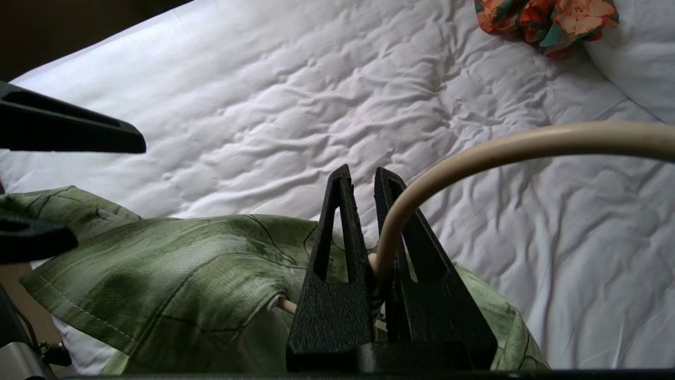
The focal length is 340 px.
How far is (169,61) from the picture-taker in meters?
0.63

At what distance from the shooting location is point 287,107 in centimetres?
61.3

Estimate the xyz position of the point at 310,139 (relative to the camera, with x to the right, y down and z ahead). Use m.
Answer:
(-0.049, -0.091, 0.594)

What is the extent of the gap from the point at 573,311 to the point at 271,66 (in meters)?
0.65

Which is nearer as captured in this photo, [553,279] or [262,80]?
[553,279]

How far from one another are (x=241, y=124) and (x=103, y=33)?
1171mm

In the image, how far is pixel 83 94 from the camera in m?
0.58

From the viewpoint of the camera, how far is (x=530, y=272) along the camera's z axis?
523mm

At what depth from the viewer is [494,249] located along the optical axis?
0.53m

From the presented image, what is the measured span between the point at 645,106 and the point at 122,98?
0.99m

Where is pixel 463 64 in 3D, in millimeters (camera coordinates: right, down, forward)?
(254, -259, 687)

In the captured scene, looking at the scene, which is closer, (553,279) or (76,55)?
(553,279)

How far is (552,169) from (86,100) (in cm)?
82.9

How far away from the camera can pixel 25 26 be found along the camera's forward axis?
3.810 ft

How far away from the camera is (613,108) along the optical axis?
26.04 inches

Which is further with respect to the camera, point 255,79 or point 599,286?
point 255,79

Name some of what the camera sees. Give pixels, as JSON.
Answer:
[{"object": "hanger", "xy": [474, 159]}]

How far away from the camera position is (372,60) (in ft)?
2.19
